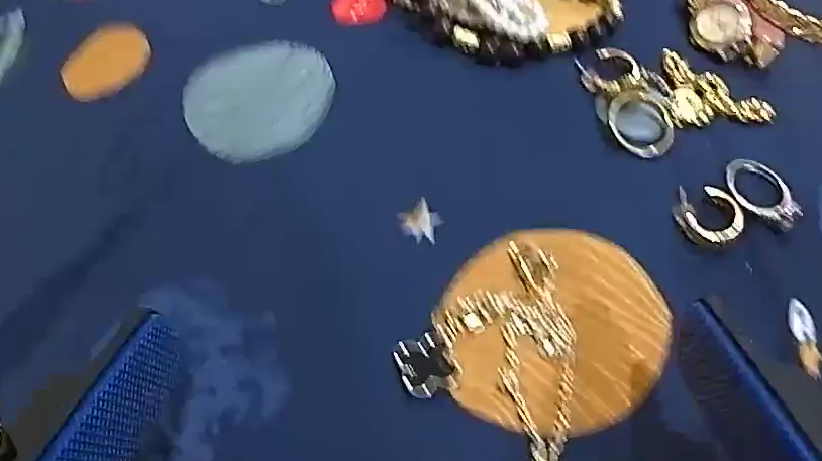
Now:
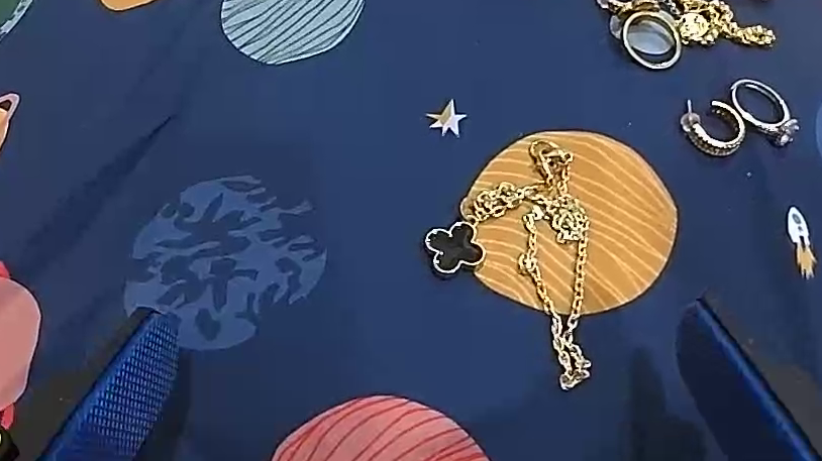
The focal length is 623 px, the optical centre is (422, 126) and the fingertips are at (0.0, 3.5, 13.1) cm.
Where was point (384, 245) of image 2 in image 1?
[350, 364]
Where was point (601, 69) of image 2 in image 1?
[587, 158]
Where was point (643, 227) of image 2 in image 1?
[633, 334]
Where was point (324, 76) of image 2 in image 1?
[291, 173]
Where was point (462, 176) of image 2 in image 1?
[436, 283]
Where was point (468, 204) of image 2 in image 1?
[441, 314]
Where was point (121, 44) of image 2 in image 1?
[84, 132]
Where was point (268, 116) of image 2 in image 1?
[231, 218]
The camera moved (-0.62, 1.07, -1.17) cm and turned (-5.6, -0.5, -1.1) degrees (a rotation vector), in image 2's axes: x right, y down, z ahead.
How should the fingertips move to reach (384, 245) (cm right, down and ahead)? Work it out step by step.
Same point in image 1: (350, 364)
Lens distortion: too large to triangulate
Estimated depth ≈ 14.7 cm
Right of the camera = (x - centre x) · depth / focal length = (384 - 422) · 14.7 / 623 = -0.9 cm
Down from the camera = (y - centre y) · depth / focal length = (245 - 126) · 14.7 / 623 = 2.8 cm
Offset = (right, down, depth) - fingertips = (-0.9, 2.8, 14.7) - (0.0, 3.5, 13.1) = (-0.9, -0.7, 1.6) cm
Between the fingers? no
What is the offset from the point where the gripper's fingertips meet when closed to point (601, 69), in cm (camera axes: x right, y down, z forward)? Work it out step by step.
Same point in image 1: (587, 158)
Lens distortion: too large to triangulate
Estimated depth ≈ 18.2 cm
Right of the camera ≈ 5.4 cm
Down from the camera ≈ -1.7 cm
Offset = (right, down, depth) - fingertips = (5.4, -1.7, 18.2) - (0.0, 3.5, 13.1) = (5.4, -5.2, 5.1) cm
Between the fingers? no
